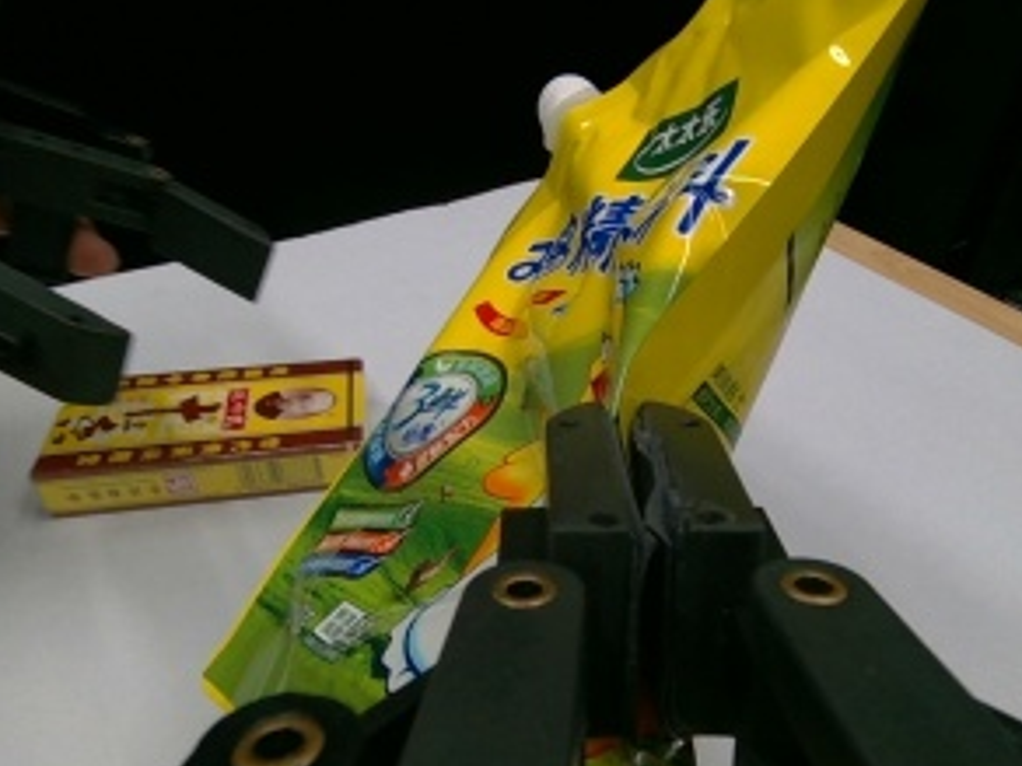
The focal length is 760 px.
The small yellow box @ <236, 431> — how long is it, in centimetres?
11.9 cm
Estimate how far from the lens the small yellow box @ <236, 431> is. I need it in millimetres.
299 mm
